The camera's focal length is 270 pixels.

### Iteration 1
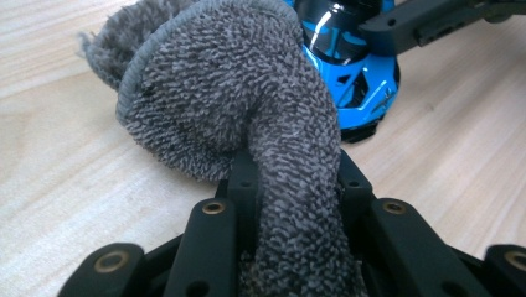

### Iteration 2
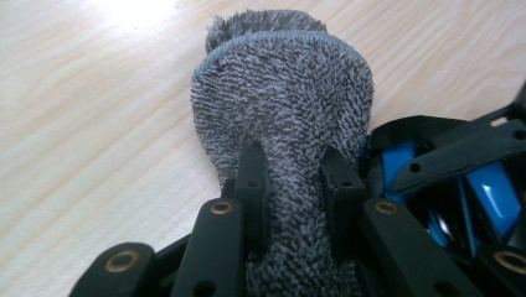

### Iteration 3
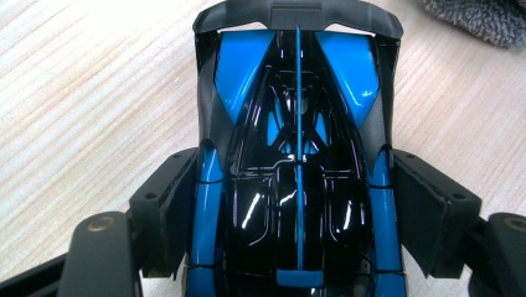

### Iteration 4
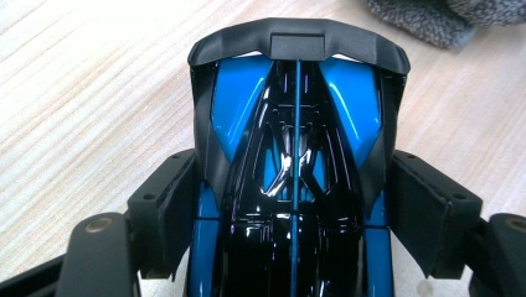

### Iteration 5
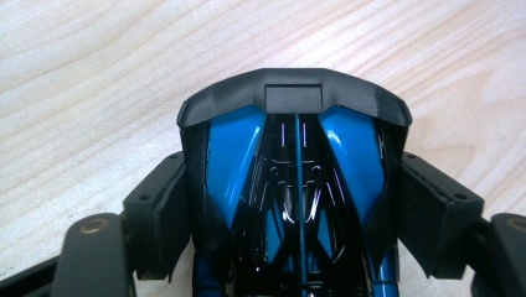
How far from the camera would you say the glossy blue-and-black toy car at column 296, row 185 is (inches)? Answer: roughly 2.9 in
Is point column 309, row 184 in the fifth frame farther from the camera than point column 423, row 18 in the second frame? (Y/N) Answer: N
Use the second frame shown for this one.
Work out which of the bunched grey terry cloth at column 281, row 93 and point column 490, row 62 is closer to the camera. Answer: the bunched grey terry cloth at column 281, row 93
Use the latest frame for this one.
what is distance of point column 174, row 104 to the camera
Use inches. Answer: roughly 4.4 in
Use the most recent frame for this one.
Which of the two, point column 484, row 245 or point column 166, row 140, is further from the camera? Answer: point column 166, row 140
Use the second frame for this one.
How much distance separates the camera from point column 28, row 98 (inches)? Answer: roughly 5.2 in
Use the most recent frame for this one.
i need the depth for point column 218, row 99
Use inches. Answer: roughly 2.8 in
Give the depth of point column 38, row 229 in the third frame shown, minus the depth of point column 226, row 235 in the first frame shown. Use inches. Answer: 1.7 in
